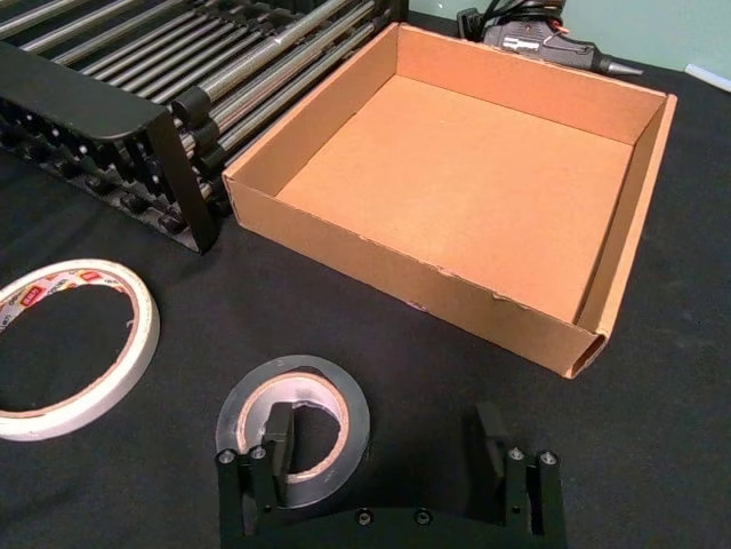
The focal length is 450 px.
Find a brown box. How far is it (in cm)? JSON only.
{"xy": [376, 268], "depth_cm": 22.7}
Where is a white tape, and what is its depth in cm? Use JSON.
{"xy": [69, 342], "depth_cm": 22.3}
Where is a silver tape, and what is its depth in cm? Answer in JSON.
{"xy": [355, 428], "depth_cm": 18.4}
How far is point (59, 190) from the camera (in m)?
0.29
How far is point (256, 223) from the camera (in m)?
0.26
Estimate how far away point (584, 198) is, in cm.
28.1
